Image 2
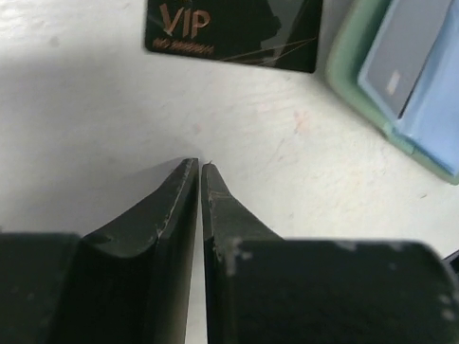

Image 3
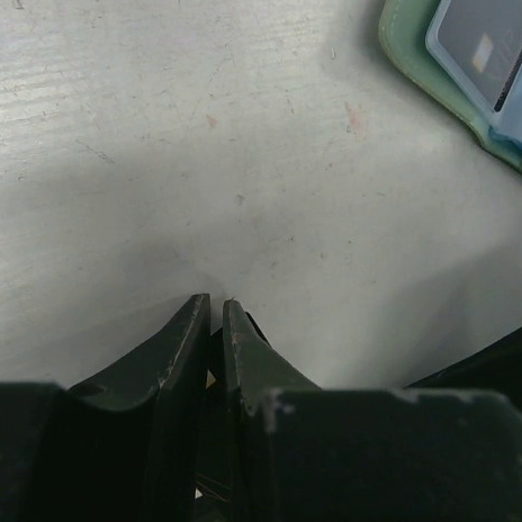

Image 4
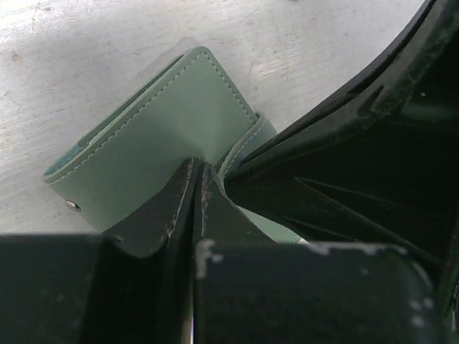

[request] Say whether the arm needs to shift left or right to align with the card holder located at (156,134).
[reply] Left
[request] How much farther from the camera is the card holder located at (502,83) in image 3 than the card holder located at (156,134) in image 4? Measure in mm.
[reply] 22 mm
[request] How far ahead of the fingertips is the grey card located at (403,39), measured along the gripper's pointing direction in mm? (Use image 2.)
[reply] About 62 mm
